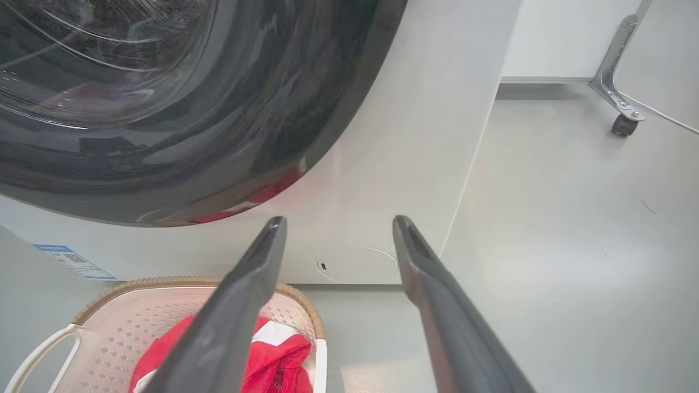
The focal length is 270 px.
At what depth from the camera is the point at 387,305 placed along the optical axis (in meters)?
0.402

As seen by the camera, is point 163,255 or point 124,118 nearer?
point 124,118

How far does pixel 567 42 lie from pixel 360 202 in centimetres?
73.3

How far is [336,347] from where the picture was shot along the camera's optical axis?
0.371 metres

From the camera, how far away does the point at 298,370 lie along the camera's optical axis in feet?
1.026

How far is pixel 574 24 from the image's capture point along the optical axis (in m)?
0.581

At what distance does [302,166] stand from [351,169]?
0.044m

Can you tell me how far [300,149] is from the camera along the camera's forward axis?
20.2 cm

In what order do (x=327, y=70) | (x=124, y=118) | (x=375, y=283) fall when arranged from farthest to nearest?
(x=375, y=283) > (x=124, y=118) > (x=327, y=70)

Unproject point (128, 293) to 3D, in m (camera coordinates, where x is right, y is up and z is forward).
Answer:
(-0.255, -0.087, 0.302)

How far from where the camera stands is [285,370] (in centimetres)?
30.5

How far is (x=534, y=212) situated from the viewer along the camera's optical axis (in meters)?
0.486

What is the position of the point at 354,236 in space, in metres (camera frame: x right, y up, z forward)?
(0.005, -0.020, 0.305)

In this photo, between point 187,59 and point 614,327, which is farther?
point 614,327

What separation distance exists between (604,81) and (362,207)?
831mm

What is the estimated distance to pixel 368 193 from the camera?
257 millimetres

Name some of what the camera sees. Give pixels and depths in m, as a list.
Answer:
- basket (164, 282): 0.295 m
- castor (620, 117): 0.603 m

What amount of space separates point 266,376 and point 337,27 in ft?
1.054
